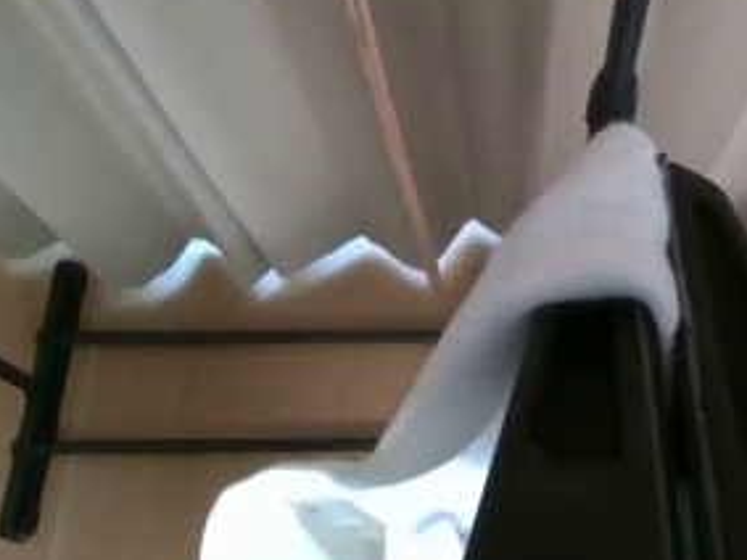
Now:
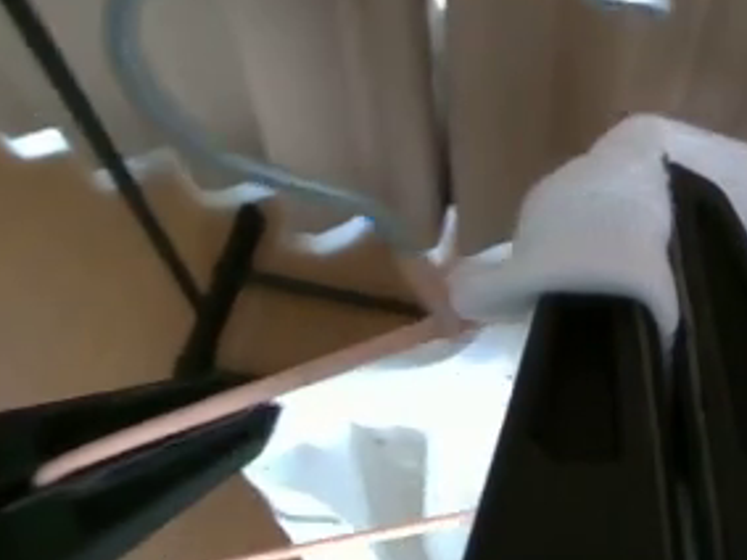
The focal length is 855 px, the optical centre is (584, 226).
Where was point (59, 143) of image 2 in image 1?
out of view
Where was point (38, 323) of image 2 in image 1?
out of view
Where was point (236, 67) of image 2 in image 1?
out of view
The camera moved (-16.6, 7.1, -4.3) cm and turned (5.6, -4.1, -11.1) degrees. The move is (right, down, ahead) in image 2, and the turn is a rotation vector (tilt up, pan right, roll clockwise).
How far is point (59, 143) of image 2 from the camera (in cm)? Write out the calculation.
Match in image 1: out of view, so can't triangulate
Depth by eye ≈ 132.6 cm
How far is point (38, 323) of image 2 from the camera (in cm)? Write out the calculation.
Match in image 1: out of view, so can't triangulate
Depth by eye ≈ 124.1 cm
